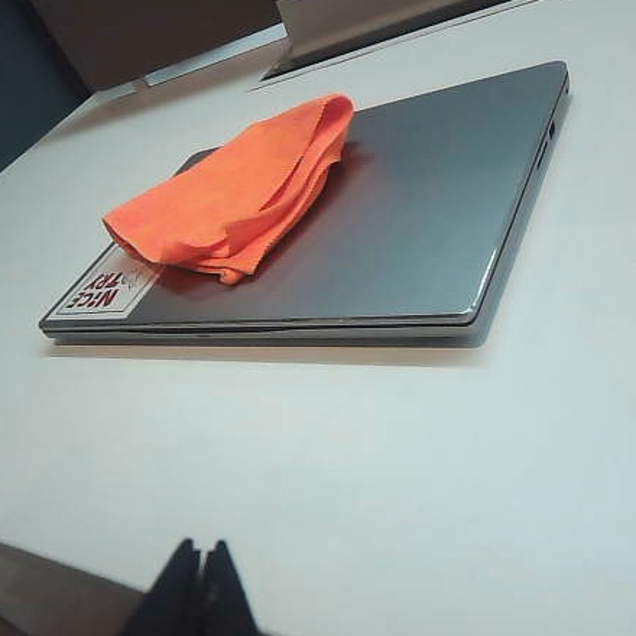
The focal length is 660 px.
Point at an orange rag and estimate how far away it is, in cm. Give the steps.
Pixel: (216, 217)
Endpoints: (150, 261), (343, 143)
Span in the image = sqrt((343 - 150)^2 + (261 - 143)^2) = 226 px
Physical span ≈ 14.4 cm
Distance = focal length * physical span / span in the image = 660 * 14.4 / 226 = 42.1 cm
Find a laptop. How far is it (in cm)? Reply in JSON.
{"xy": [398, 258], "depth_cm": 32.8}
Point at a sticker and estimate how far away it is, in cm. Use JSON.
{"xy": [119, 279], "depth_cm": 46.5}
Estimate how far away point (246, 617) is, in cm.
8.0
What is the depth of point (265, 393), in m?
0.33
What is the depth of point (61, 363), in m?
0.46
